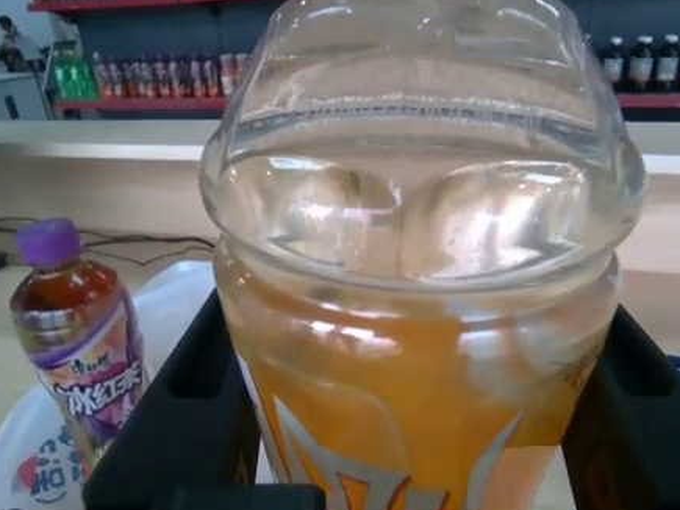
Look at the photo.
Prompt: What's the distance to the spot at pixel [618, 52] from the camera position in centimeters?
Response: 171.7 centimeters

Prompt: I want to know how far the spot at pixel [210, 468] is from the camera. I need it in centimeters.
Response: 7.0 centimeters

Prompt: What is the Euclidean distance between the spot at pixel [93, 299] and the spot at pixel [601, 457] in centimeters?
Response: 27.3 centimeters

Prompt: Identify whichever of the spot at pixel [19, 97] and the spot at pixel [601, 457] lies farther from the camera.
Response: the spot at pixel [19, 97]

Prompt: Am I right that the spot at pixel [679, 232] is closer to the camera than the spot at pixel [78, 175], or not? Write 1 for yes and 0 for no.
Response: 1

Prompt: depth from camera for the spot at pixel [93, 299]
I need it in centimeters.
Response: 28.8 centimeters

